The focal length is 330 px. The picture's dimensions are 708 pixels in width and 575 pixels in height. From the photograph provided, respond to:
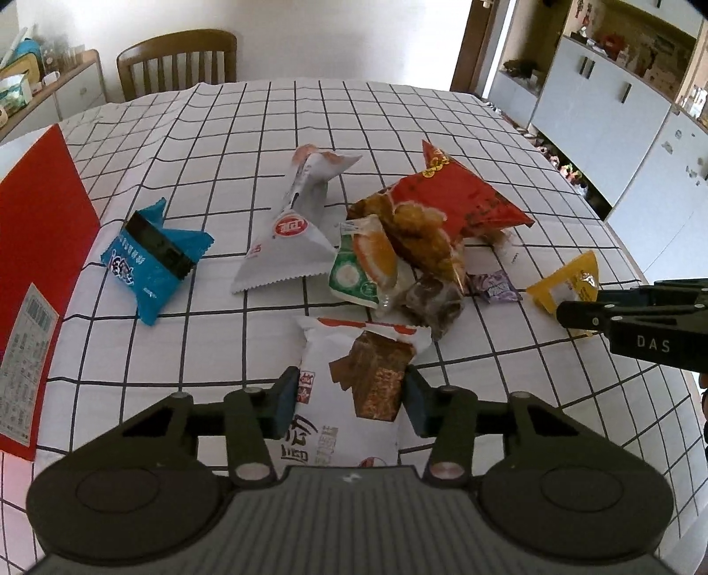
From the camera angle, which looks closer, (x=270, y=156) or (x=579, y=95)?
(x=270, y=156)

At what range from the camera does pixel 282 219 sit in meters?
0.185

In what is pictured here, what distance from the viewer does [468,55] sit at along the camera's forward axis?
2230mm

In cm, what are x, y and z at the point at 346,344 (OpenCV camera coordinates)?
(-0.1, 2.3, 14.8)

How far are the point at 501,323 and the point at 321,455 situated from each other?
0.492 feet

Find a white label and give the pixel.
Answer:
(28, 362)

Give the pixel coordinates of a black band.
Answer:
(160, 245)

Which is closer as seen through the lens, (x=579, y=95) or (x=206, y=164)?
(x=206, y=164)

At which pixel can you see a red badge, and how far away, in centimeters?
(290, 224), 18.3 centimeters

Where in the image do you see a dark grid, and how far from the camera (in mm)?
(265, 124), 338 mm

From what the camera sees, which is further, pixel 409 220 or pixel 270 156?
pixel 270 156

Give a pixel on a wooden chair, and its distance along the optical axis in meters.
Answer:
(171, 61), 0.758 meters

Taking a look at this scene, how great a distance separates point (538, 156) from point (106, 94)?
129.9 centimetres

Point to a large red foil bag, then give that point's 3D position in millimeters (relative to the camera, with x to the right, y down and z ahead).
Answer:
[460,195], at (68, -60, 188)

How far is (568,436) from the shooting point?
64mm

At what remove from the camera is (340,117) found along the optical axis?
0.362 meters

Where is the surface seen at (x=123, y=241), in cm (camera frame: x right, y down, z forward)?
(-14.8, -3.4, 17.7)

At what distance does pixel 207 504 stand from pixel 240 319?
0.495 ft

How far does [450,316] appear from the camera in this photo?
0.185 metres

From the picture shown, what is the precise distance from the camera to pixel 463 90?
2.552m

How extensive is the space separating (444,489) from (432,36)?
1.271 metres

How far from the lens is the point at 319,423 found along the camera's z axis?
0.127m

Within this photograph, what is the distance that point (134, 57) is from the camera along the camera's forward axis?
2.243 ft
